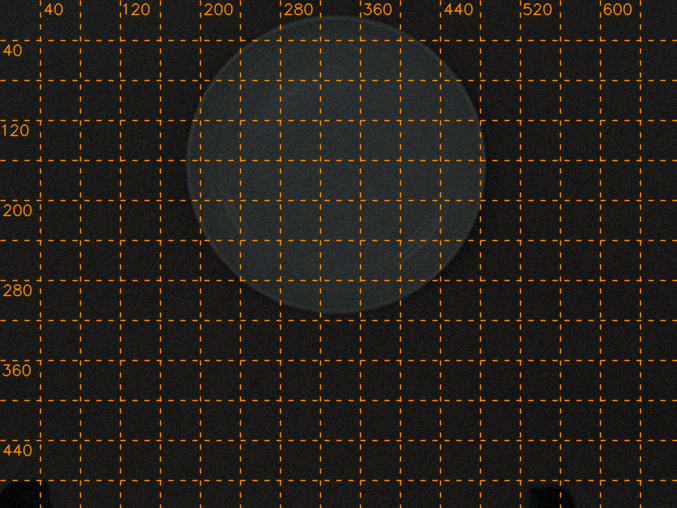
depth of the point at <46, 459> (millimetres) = 611
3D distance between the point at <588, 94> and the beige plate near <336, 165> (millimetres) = 178
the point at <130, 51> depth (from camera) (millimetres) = 548
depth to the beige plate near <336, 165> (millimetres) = 551
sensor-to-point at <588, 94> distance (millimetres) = 539
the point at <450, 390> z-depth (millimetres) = 584
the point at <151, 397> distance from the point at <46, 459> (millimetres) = 95
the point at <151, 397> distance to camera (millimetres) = 597
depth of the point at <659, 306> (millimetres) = 565
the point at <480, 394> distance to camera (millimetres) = 583
